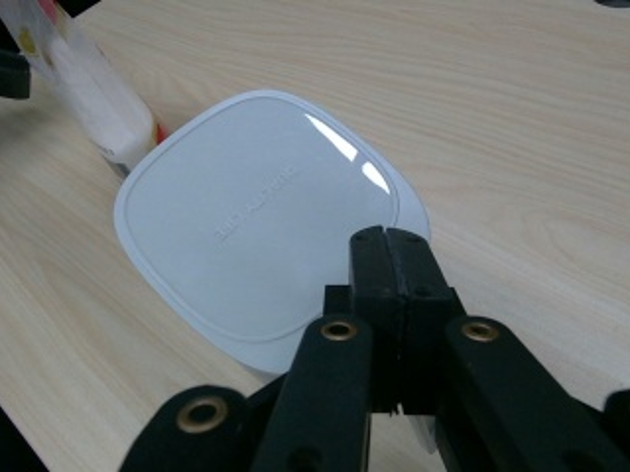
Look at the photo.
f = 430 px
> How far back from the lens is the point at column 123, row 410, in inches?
around 9.2 inches
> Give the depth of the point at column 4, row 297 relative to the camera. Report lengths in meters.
around 0.301 meters
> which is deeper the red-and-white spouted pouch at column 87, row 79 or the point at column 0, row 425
the point at column 0, row 425
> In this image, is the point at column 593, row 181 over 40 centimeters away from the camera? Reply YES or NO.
NO
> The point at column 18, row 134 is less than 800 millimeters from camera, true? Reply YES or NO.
YES
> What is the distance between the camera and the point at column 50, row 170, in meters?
around 0.372 meters
